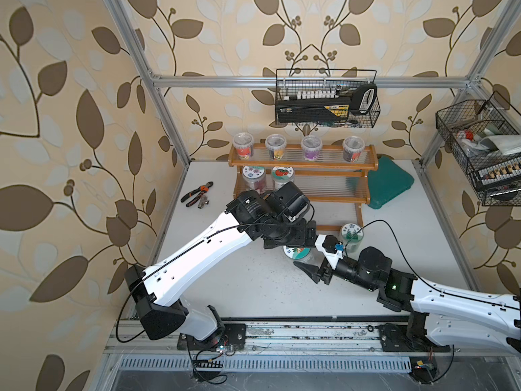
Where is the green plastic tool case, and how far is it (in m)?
(386, 181), 0.764 m
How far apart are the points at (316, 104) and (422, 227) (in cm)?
64.4
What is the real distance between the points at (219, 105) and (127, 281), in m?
0.790
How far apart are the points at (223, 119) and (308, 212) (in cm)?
72.7
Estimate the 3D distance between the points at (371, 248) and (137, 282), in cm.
46.2
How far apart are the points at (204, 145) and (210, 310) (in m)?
0.772
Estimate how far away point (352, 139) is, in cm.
80.9
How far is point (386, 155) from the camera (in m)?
1.233
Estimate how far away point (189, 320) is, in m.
0.519
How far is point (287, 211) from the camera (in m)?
0.511
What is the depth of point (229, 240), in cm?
42.7
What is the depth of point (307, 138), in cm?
81.7
